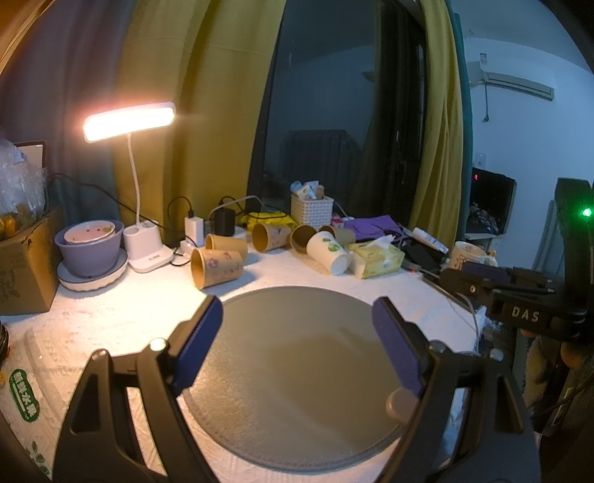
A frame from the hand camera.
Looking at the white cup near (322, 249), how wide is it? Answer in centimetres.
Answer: 6cm.
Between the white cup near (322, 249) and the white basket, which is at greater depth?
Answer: The white basket.
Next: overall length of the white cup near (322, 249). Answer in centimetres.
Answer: 10cm.
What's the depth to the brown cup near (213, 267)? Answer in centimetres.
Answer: 36cm.
